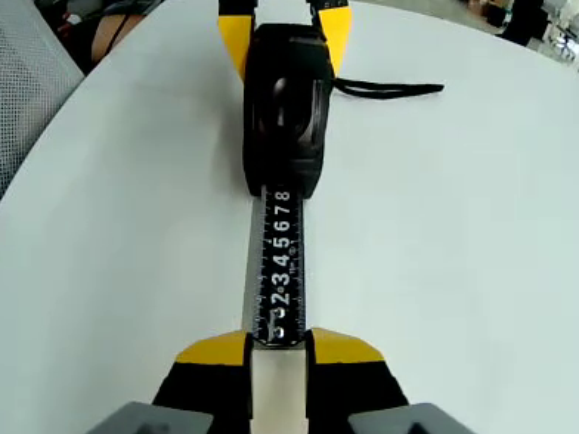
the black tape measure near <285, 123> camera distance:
145 mm
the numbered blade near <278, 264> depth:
148 mm
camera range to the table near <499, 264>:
170 mm
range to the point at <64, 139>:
204 mm
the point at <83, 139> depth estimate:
205 mm
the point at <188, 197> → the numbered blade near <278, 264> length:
75 mm
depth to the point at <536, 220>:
192 mm
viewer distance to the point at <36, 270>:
142 mm
